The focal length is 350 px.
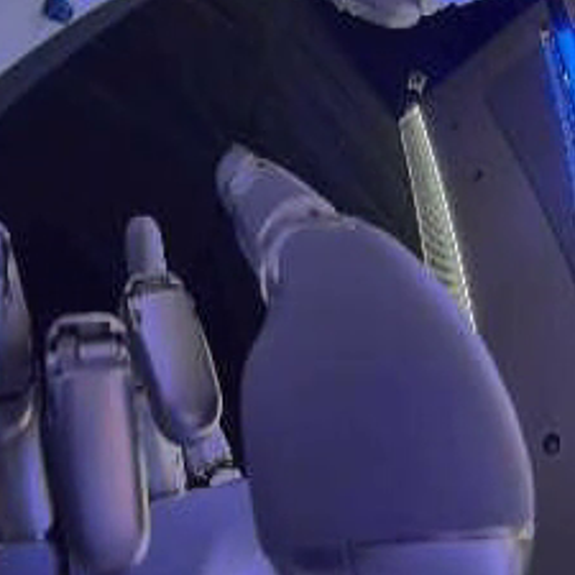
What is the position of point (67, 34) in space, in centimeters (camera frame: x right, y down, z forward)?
(-22.2, -21.4, 27.5)

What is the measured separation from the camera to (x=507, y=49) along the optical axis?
213.6cm

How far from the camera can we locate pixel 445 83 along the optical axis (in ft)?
8.65

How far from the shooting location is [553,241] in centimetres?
143.4

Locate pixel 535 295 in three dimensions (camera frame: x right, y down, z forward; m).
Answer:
(1.180, 0.032, 1.427)

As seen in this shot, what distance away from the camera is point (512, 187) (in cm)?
175.0

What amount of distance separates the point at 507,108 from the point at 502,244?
0.87 metres

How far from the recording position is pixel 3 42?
0.563 ft

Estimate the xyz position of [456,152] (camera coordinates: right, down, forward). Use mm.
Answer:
(1209, -755, 2250)

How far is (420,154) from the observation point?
8.258 ft

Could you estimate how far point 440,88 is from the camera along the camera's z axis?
8.766 feet

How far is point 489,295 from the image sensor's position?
1.64 m

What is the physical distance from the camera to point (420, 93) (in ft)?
8.86
